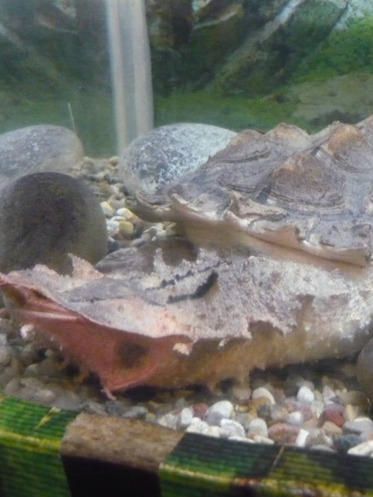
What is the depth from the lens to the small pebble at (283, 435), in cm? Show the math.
Opposite edges: (268, 433), (298, 433)
True span across the view ≈ 2.4 cm
Span in the image = 298 - 268 = 30 px
Focal length ≈ 630 px
Depth = focal length · true span / span in the image = 630 · 2.4 / 30 = 50.4 cm
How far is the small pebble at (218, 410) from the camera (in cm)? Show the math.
Opposite edges: (208, 410), (233, 410)
True span across the view ≈ 2.1 cm
Span in the image = 233 - 208 = 25 px
Depth = focal length · true span / span in the image = 630 · 2.1 / 25 = 52.9 cm
